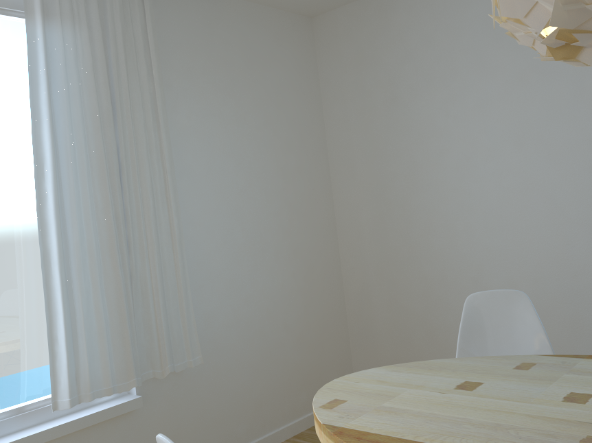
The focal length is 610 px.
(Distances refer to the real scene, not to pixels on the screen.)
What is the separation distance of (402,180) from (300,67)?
3.44 feet

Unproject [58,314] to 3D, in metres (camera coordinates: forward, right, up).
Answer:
(2.65, -1.03, -0.40)

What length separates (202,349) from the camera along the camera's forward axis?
3.31 m

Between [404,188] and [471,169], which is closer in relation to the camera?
[471,169]

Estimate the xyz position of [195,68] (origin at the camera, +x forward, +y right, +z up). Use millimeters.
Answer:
(3404, -574, 875)

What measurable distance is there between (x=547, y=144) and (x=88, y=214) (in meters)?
2.38

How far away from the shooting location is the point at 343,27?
4071 millimetres

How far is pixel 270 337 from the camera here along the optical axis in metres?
3.70

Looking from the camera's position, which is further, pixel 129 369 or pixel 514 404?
pixel 129 369

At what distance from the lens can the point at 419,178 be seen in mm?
3788

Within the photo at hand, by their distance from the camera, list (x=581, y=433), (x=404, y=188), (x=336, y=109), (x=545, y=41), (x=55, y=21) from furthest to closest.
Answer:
(x=336, y=109), (x=404, y=188), (x=55, y=21), (x=581, y=433), (x=545, y=41)

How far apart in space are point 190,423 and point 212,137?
1543mm

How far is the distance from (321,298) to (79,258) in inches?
71.4

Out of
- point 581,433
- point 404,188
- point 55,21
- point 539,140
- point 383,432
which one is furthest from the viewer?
point 404,188

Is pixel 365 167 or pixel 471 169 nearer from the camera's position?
pixel 471 169

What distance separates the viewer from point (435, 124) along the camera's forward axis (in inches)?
145

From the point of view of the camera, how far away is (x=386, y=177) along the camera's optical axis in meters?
3.95

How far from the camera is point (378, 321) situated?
4.10m

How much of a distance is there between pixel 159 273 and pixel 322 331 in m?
1.42

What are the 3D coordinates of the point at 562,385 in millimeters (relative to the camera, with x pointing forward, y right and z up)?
(1871, 797, -489)

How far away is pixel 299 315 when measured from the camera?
3904 millimetres

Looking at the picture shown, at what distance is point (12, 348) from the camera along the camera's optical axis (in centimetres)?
266

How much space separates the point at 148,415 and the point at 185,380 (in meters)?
0.26
